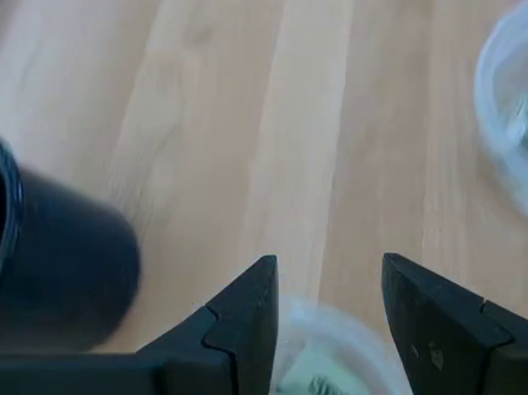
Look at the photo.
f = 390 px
Q: Fingertips: closer than 8 inches to the cup @ [4, 255]?
A: yes
